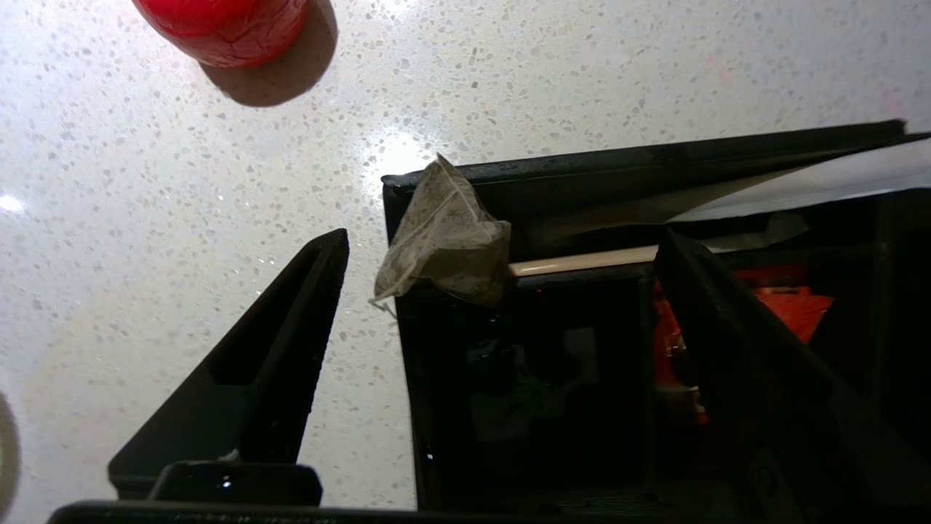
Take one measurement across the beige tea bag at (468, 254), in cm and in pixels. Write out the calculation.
Real size: about 3.6 cm
Edge pixels: (399, 225), (509, 272)
Size in pixels = sqrt((509 - 399)^2 + (272 - 225)^2) = 120 px
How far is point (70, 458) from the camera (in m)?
0.24
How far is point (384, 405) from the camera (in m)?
0.24
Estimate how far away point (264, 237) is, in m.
0.24
